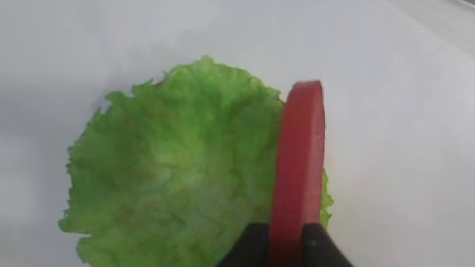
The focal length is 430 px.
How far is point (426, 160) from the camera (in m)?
0.19
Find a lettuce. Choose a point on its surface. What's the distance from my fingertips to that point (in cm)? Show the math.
Where the fingertips would meet: pixel (284, 256), depth ≈ 12.2 cm
Lettuce: pixel (169, 181), depth ≈ 19.1 cm
Forward = object depth − fingertip depth = 19.1 − 12.2 = 6.9 cm
Right of the fingertips ≈ -5.1 cm
Down from the fingertips ≈ -1.9 cm
Distance = √(forward² + right² + down²) = √(6.9² + (-5.1)² + (-1.9)²) = 8.8 cm
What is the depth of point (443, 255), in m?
0.20
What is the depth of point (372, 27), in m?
0.19
